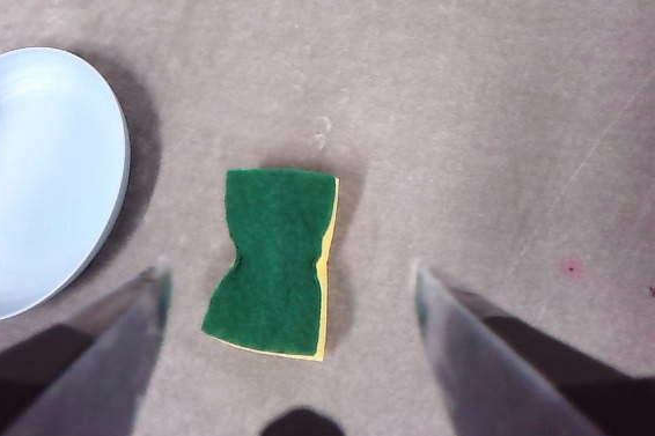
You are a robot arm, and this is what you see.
How do I reposition the tool tip sideways and up or down so it's aimed at the sponge (mm)? A rough figure will do. 13 left, 93 down
How far away from the fingertips is the plate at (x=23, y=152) (mm)? A rough figure will do. Digits only. 326
From the fingertips, how far forward (along the gripper axis) is the sponge (mm)? A rough figure will do. Digits only. 117
